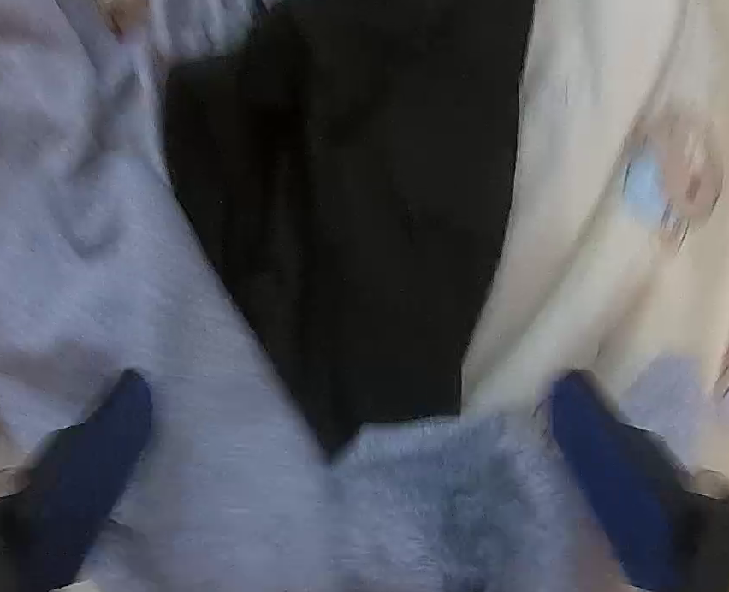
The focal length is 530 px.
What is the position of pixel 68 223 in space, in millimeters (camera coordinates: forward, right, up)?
(171, -108, 24)

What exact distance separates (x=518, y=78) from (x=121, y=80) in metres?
0.167

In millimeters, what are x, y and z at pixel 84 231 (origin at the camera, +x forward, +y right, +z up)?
(171, -100, 21)

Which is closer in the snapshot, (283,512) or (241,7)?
(283,512)

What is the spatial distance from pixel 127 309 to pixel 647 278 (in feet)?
0.565

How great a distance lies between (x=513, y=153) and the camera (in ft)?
0.564

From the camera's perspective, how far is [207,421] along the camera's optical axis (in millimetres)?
165

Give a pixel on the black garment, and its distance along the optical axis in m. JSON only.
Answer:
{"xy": [371, 135], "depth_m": 0.171}

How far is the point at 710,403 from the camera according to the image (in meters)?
0.144

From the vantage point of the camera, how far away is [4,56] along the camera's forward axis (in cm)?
17.4

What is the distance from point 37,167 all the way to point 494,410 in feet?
0.614

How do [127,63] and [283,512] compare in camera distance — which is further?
[127,63]

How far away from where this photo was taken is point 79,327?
16.4 cm

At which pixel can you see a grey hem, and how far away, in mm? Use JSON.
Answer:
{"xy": [431, 529], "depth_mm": 155}

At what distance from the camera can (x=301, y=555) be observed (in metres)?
0.157

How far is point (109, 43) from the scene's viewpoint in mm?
210

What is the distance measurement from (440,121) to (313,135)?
0.044 m

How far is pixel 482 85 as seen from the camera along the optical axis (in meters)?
0.176
